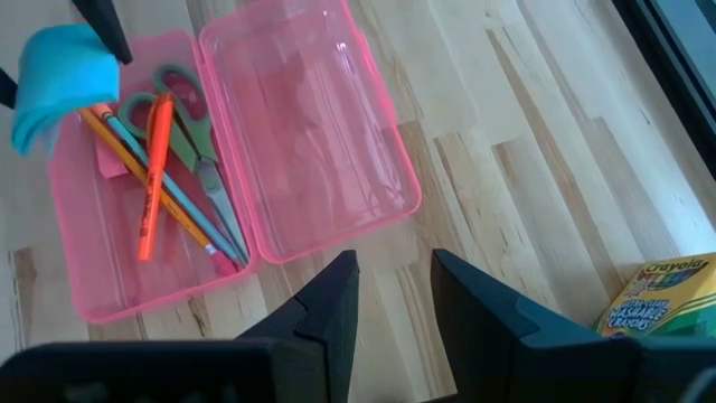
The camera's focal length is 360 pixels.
Along the gripper's own axes, the yellow-green cardboard crayon box near [660, 293] is offset from the fingertips by 0.199 metres to the right, 0.094 metres down and 0.119 metres forward.
